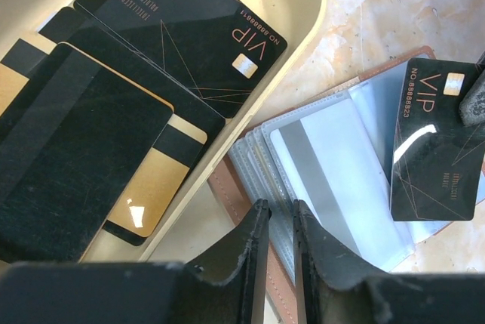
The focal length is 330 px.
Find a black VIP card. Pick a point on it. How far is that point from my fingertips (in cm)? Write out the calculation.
Where the fingertips would meet: pixel (279, 208), depth ≈ 14.9 cm
Black VIP card: pixel (439, 146), depth ≈ 17.1 cm
Ahead = object depth - fingertip depth = 17.1 - 14.9 = 2.2 cm
Right of the fingertips ≈ 8.4 cm
Down from the fingertips ≈ -3.0 cm
Distance = sqrt(ahead^2 + right^2 + down^2) = sqrt(2.2^2 + 8.4^2 + (-3.0)^2) = 9.2 cm
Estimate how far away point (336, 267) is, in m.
0.076
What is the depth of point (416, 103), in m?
0.167
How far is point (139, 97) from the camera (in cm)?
14.4
